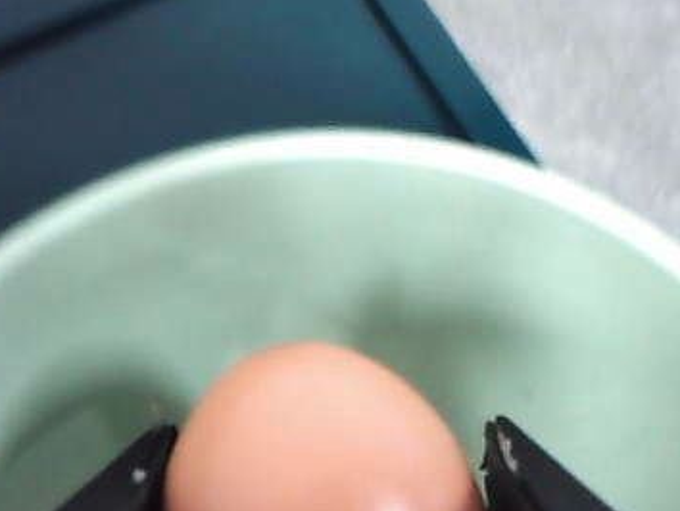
Q1. Compare the depth of the point at (48, 170) and the point at (2, 298); which is closer to the camera? Reply in plain English.
A1. It looks like the point at (2, 298) is nearer.

Q2. I'd like the distance from the camera to the point at (650, 229). Measure in inches. Reply in plain English.
A2. Looks like 7.3 inches.

Q3. I'm trying to figure out if the point at (498, 342) or the point at (258, 367) is closer to the camera. Which? Reply in plain English.
A3. the point at (258, 367)

Q4. Looking at this photo, what's the depth of the point at (388, 312)? Measure in inches. Reply in plain English.
A4. The point at (388, 312) sits about 5.5 inches away.

Q5. What's the depth to the point at (314, 316)? Measure in inches. Reply in plain English.
A5. It's 5.6 inches away.

Q6. The point at (314, 316) to the point at (388, 312), how far? Measure in inches. Reply in plain English.
A6. The distance is about 0.5 inches.

Q7. How distant is the point at (258, 367) from the point at (48, 170)? Measure in inches. Reply in plain English.
A7. Just about 3.1 inches.

